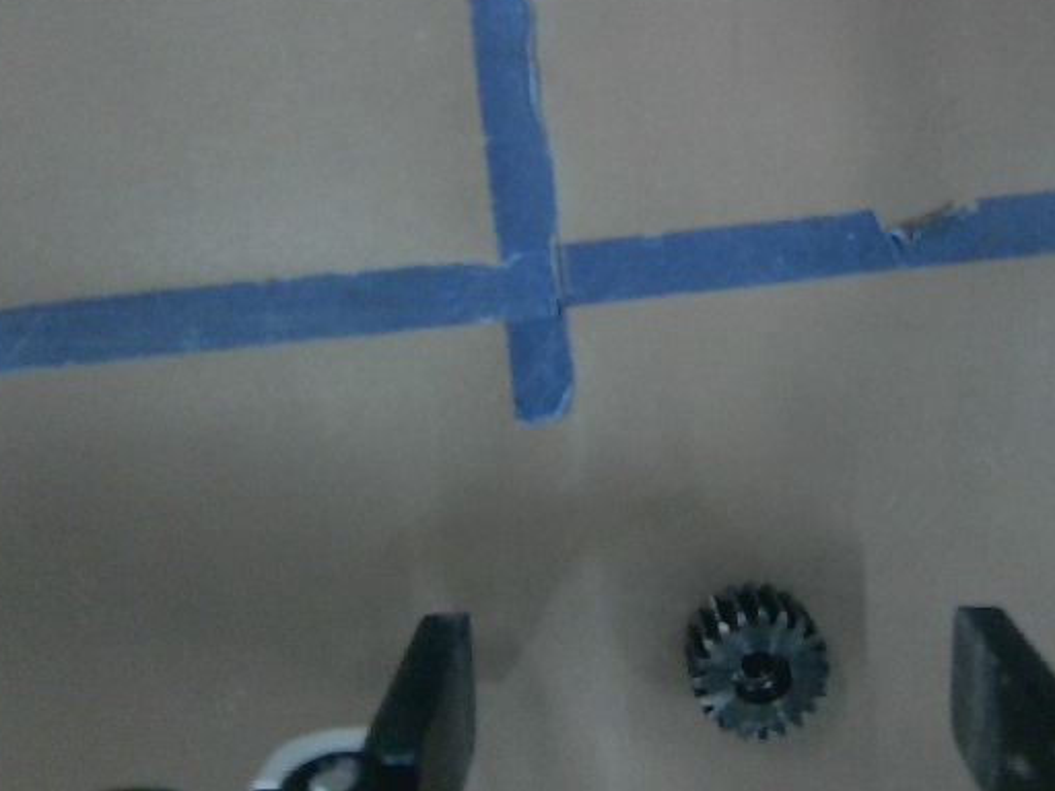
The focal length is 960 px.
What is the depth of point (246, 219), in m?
0.146
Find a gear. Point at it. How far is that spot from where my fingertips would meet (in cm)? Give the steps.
Where the fingertips would meet: pixel (708, 645), depth ≈ 16.0 cm
Gear: pixel (755, 649), depth ≈ 15.1 cm
Ahead = object depth − fingertip depth = 15.1 − 16.0 = -0.9 cm
Right of the fingertips ≈ 0.7 cm
Down from the fingertips ≈ -0.2 cm
Straight-line distance = √(ahead² + right² + down²) = √((-0.9)² + 0.7² + (-0.2)²) = 1.2 cm
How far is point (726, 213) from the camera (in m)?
0.150
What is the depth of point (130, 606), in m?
0.152
